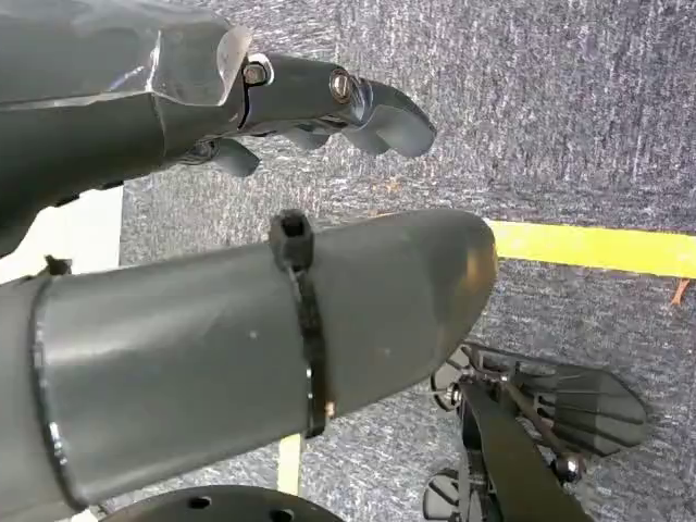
[request] Which of the spot at (609,477) or the spot at (432,25) is the shorter distance from the camera?
[reply] The spot at (609,477).
[request] Please verify whether the lens is less than 30 in from the spot at (202,182).
[reply] Nope.
[request] What's the distance to the spot at (636,33) from the camera position?
[reply] 20.1 in.
